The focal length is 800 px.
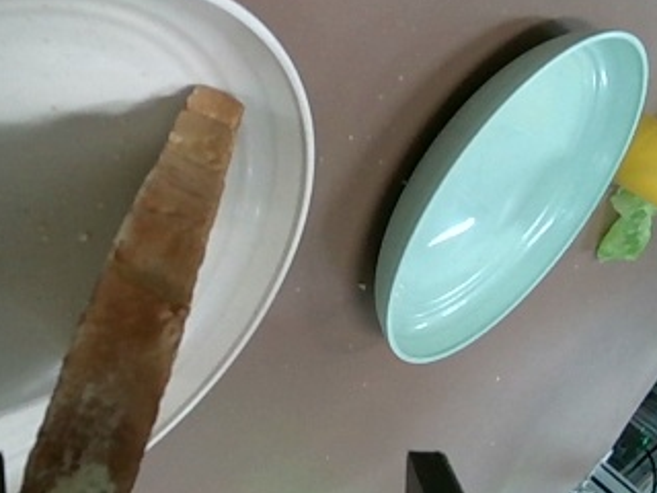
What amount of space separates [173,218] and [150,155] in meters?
0.053

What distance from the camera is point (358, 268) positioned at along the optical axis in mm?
393

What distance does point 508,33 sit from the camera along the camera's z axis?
36.2 cm

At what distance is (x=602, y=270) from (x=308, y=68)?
1.672 feet

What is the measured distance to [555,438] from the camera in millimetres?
1034

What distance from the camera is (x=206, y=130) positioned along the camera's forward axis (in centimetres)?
22.2

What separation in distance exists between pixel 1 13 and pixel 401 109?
7.64 inches

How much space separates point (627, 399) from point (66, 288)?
1.172 m

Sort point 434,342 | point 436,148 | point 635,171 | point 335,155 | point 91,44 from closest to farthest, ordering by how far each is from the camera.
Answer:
point 91,44, point 335,155, point 436,148, point 434,342, point 635,171

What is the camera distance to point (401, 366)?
0.514 m

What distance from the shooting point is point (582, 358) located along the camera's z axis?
87.5 centimetres

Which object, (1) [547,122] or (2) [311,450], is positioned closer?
(1) [547,122]

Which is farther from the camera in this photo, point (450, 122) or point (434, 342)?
point (434, 342)

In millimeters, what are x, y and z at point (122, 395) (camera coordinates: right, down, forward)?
(-43, 31, 165)

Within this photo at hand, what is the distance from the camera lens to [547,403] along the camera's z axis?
0.882 meters

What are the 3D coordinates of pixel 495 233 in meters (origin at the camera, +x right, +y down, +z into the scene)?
(0.096, -0.009, 0.474)

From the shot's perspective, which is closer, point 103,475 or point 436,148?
point 103,475

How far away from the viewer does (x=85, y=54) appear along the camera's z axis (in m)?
0.200

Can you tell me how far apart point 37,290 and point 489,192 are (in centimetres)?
26.7

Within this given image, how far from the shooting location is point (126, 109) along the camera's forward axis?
223mm

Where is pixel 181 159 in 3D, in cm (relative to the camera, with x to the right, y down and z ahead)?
(-3.9, -2.4, 21.0)

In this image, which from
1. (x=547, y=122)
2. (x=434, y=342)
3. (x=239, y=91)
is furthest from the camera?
(x=434, y=342)
